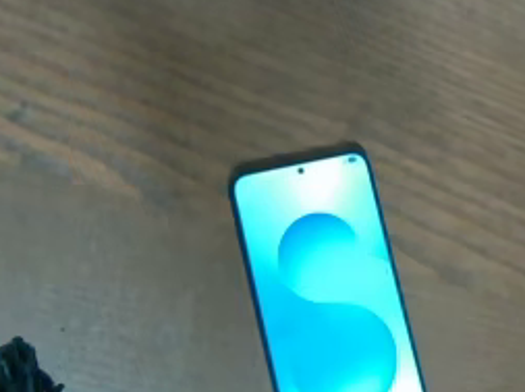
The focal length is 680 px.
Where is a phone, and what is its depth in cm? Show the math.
Pixel: (330, 314)
Edges: (262, 330), (401, 296)
Size in pixels = √((401 - 262)² + (330 - 296)²) = 143 px
True size ≈ 7.3 cm
Depth = focal length × true size / size in pixels = 680 × 7.3 / 143 = 34.7 cm
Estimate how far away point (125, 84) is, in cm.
33.5
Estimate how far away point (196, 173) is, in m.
0.337
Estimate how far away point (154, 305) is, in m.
0.320
